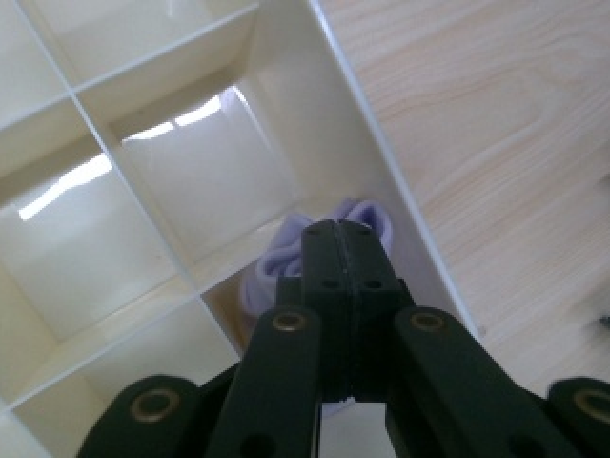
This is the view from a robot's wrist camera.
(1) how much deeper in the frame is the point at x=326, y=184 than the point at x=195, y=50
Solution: Approximately 0.026 m
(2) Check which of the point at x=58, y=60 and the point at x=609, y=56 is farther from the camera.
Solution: The point at x=609, y=56
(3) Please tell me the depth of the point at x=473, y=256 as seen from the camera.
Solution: Approximately 0.204 m
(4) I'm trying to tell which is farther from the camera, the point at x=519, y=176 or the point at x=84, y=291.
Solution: The point at x=519, y=176
